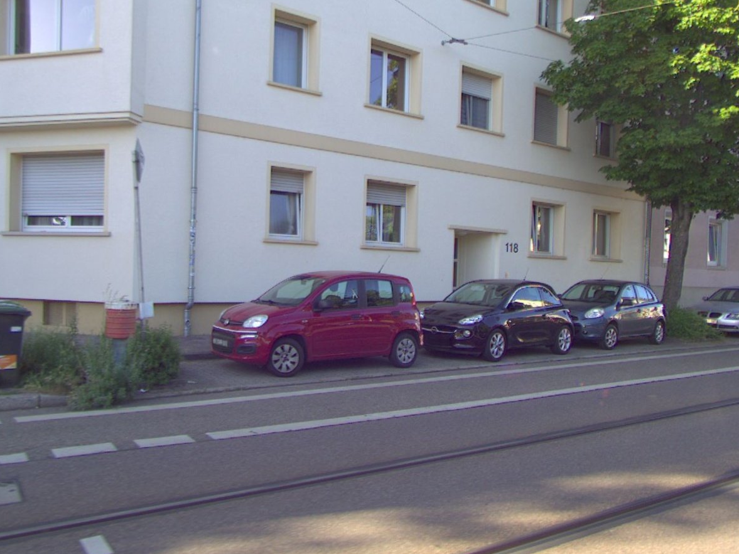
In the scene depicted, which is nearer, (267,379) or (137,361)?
(137,361)

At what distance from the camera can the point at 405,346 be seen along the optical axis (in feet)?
34.9

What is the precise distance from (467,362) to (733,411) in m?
4.26

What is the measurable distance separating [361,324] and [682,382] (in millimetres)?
4644

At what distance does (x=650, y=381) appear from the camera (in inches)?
374

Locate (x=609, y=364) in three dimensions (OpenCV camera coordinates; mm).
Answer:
(4134, 1460, 11377)

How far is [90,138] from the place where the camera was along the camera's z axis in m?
10.9

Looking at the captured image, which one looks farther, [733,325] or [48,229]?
[733,325]

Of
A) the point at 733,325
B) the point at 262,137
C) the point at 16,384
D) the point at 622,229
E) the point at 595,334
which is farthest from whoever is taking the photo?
the point at 622,229

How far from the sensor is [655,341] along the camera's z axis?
52.1 feet

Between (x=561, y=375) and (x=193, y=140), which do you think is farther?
(x=193, y=140)

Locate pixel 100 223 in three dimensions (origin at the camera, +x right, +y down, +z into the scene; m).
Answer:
(-4.98, -0.95, 10.92)

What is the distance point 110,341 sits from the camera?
7.44 meters

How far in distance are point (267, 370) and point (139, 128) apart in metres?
5.15

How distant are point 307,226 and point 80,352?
6706 millimetres

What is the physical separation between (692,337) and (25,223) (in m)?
16.2

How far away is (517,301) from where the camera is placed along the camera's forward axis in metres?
12.4

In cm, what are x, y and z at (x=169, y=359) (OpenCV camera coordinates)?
(-266, 105, 794)

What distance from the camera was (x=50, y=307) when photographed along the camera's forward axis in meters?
11.5

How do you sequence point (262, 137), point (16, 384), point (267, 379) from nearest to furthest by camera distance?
point (16, 384)
point (267, 379)
point (262, 137)

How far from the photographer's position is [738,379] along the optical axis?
9.97m

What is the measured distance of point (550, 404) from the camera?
24.5ft

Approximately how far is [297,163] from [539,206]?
952cm
